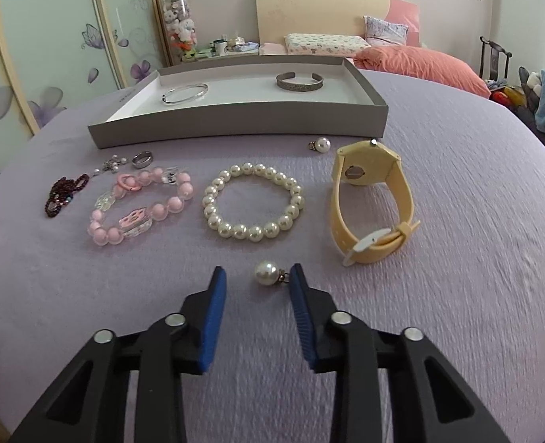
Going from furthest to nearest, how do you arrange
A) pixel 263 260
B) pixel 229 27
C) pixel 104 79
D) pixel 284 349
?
pixel 229 27 > pixel 104 79 > pixel 263 260 > pixel 284 349

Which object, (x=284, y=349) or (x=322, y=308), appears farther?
(x=284, y=349)

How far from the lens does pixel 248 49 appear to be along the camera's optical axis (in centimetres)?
157.7

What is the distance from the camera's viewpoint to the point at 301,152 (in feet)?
0.66

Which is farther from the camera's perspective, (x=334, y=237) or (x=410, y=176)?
(x=410, y=176)

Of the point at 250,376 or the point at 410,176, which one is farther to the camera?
the point at 410,176

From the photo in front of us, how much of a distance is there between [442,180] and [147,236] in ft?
0.78

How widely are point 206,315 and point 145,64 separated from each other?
2074 mm

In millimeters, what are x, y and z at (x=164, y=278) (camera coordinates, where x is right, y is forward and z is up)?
(-63, 131, -34)

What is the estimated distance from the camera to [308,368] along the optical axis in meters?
0.10

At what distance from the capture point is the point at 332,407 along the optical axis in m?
0.09

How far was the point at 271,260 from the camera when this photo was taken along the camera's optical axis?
138 mm

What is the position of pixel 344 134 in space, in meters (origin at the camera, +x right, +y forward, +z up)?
(0.068, 0.211, 0.080)

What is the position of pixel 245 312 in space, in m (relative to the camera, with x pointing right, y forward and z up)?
(-0.013, 0.118, -0.047)

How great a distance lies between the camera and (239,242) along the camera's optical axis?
146 mm

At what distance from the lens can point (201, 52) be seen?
159.5 centimetres

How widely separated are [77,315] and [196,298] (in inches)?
4.00

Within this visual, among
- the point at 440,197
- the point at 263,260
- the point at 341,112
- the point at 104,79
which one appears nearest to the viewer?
the point at 263,260

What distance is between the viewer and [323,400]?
0.09 metres

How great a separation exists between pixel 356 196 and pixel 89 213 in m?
0.22

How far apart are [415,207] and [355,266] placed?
7.2 cm

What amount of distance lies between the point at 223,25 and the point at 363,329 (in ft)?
7.67

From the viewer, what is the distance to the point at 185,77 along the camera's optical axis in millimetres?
344
